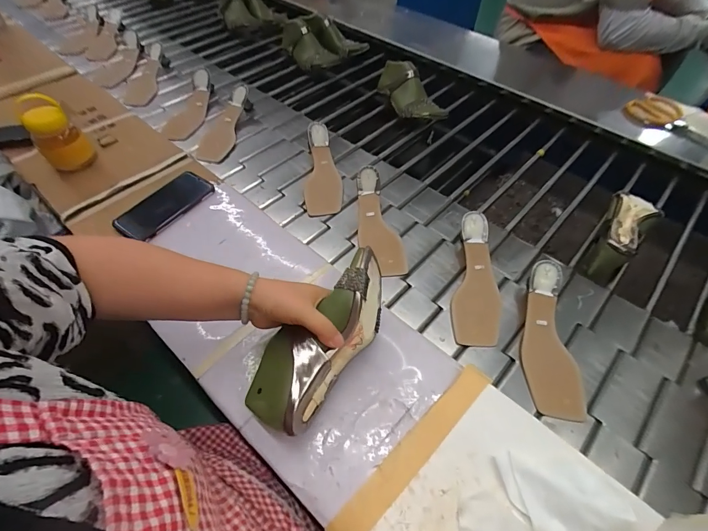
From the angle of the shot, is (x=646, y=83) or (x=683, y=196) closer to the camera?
(x=683, y=196)

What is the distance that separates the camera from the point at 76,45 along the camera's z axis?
1.085m

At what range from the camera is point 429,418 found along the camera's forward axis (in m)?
0.434

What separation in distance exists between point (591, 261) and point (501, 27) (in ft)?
3.439

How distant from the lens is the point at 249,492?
42.0cm

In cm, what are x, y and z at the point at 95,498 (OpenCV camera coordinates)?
(-15.2, 13.7, 21.3)

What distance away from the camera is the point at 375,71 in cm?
104.6

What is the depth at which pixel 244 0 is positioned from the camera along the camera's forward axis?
1.064 metres

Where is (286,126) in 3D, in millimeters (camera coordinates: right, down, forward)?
(-158, -327, 855)

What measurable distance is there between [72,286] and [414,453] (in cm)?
38.9

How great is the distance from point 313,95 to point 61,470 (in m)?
1.077

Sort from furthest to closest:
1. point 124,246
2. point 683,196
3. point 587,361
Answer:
point 683,196, point 587,361, point 124,246

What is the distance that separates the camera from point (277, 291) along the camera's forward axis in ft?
1.369

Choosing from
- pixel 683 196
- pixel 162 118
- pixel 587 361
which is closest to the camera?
pixel 587 361

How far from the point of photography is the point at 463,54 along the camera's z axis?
1.312m

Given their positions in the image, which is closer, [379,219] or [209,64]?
[379,219]

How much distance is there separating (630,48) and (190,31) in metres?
1.294

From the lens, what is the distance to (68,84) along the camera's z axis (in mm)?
841

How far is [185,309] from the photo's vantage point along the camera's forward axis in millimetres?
412

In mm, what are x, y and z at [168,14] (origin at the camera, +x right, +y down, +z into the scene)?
(-608, -822, 1187)

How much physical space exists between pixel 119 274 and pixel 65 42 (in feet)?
3.822

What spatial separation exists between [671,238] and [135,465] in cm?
95.5
